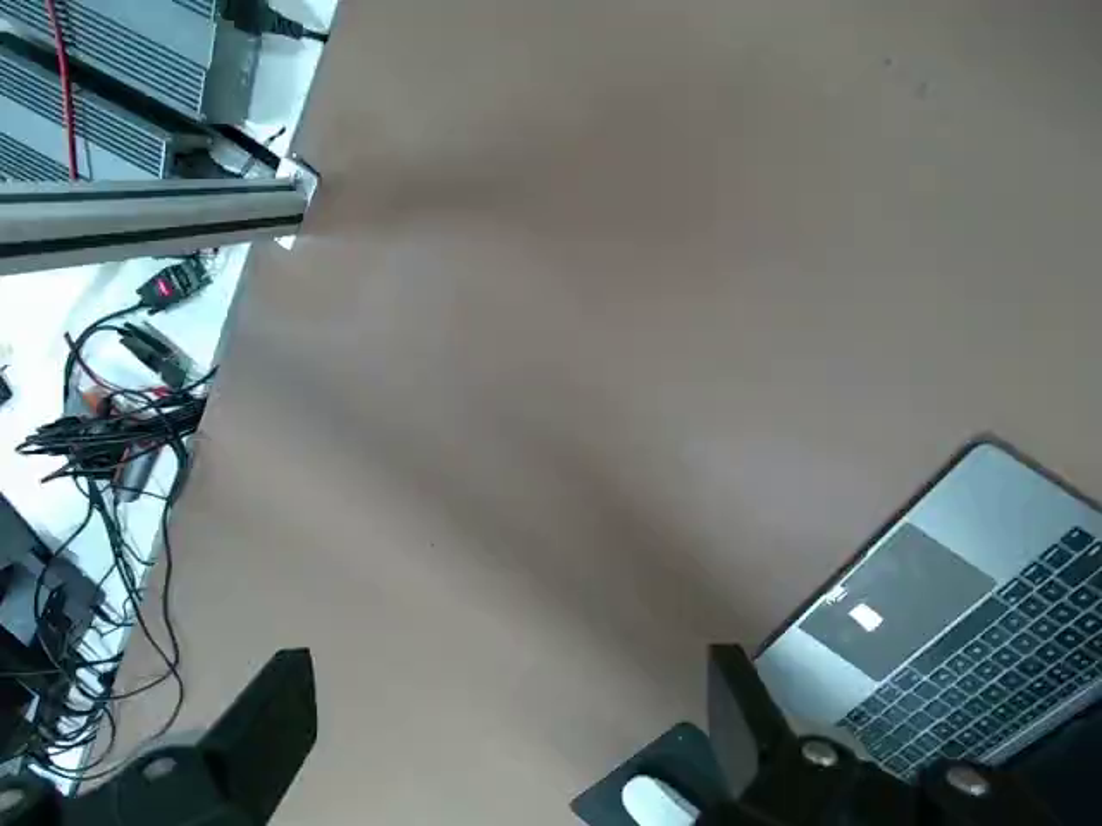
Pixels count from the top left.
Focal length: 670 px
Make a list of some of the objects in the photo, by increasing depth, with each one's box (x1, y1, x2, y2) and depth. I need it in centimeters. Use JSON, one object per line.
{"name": "silver laptop", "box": [756, 441, 1102, 780], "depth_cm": 53.6}
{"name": "black mouse pad", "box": [570, 723, 730, 826], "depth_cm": 67.6}
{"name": "black cable bundle", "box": [17, 305, 217, 781], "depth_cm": 73.4}

